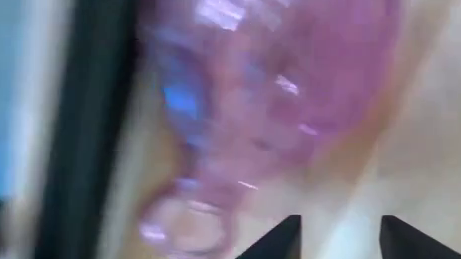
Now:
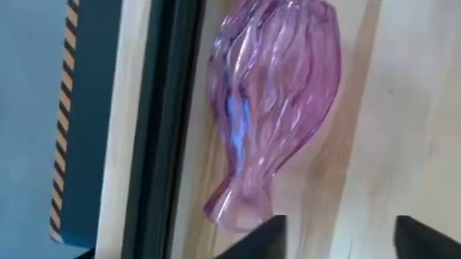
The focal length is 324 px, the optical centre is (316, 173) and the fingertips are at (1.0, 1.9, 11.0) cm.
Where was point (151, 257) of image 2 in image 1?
[68, 253]
